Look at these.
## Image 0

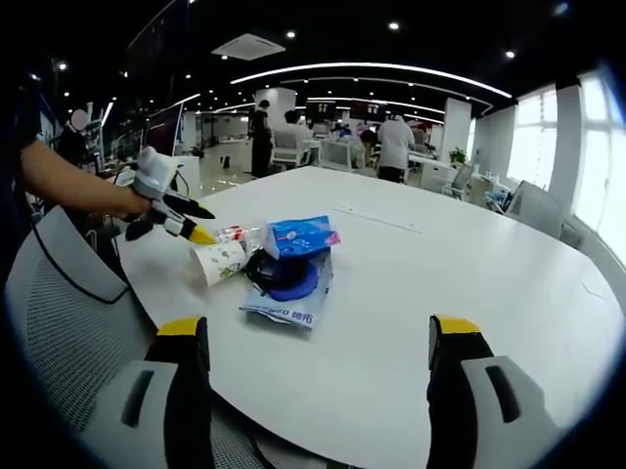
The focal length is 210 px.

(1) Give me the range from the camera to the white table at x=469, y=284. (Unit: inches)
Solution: 13.6 in
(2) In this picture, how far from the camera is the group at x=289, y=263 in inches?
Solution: 14.1 in
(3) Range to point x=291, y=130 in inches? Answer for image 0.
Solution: 109.2 in
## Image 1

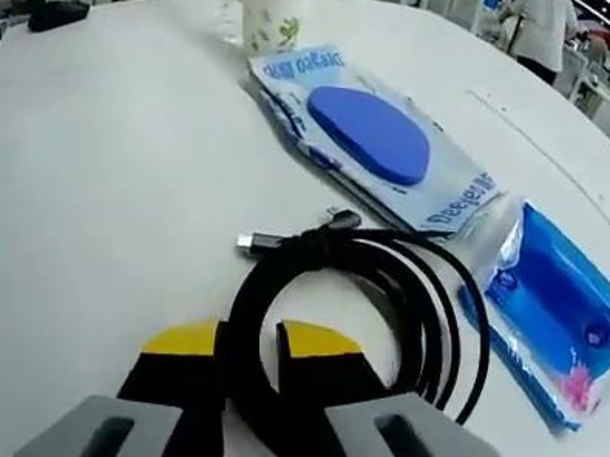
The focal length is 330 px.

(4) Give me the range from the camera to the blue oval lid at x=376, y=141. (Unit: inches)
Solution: 8.7 in
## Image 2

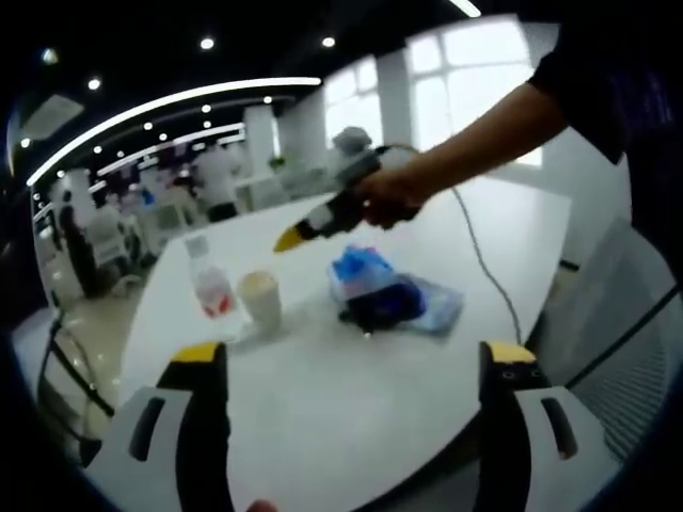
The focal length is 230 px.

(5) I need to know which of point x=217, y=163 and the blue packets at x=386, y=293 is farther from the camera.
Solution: point x=217, y=163
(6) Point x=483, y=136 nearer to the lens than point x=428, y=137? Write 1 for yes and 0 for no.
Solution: 1
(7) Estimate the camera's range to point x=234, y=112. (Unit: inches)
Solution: 186.8 in
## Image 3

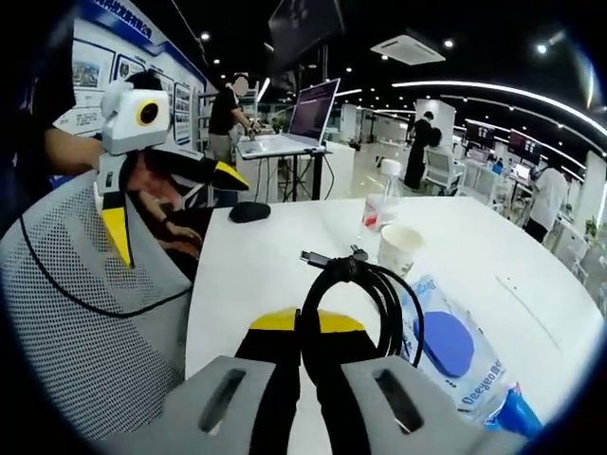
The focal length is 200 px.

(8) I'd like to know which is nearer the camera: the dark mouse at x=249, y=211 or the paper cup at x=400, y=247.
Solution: the paper cup
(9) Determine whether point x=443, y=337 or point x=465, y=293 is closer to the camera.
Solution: point x=443, y=337
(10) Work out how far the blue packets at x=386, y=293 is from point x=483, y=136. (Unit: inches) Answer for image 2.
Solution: 10.3 in
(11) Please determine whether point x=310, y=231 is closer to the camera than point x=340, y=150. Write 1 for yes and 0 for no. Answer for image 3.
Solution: 1
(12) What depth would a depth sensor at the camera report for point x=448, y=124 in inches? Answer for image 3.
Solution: 149.9 in
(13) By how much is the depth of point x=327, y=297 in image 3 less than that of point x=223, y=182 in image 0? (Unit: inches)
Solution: 133.9 in
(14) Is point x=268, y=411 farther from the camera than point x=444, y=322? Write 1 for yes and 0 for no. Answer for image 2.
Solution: 0
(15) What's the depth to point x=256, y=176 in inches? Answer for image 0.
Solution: 148.5 in
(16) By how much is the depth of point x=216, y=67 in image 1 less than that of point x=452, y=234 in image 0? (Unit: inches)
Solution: 11.3 in
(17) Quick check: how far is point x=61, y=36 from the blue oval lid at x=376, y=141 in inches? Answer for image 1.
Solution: 15.9 in
